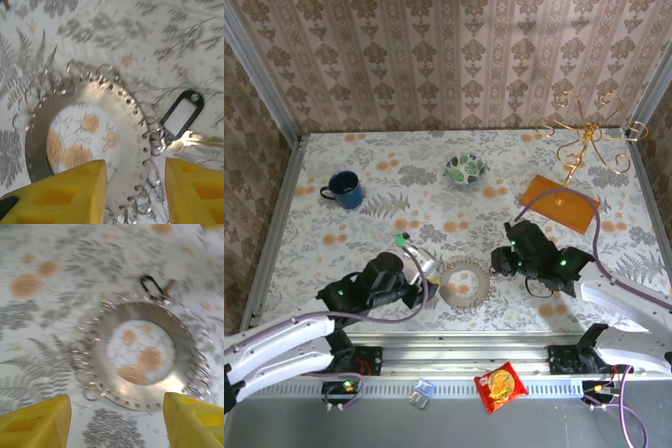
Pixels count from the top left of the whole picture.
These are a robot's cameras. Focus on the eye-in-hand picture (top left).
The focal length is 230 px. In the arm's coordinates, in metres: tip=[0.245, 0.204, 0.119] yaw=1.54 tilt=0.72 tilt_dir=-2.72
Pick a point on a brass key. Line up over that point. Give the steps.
Brass key: pixel (202, 141)
Going straight down, the gripper lands at: (179, 149)
Offset right in the image ≈ 0.019 m
Offset up in the image ≈ 0.007 m
Image right, in the arm's axes = (cos(yaw), sin(yaw)) = (cos(1.54), sin(1.54)) = (0.031, 1.000)
Image up, in the arm's axes = (-sin(yaw), cos(yaw)) = (-1.000, 0.031)
Move = offset right × image right + offset up × image up = 0.019 × (0.031, 1.000) + 0.007 × (-1.000, 0.031) = (-0.006, 0.019) m
Goal = tip + move = (0.245, 0.204) + (-0.006, 0.019) = (0.239, 0.223) m
Length of the move = √((-0.006)² + 0.019²) = 0.01992 m
Already lined up (within 0.02 m)? 0.01992 < 0.02, so yes
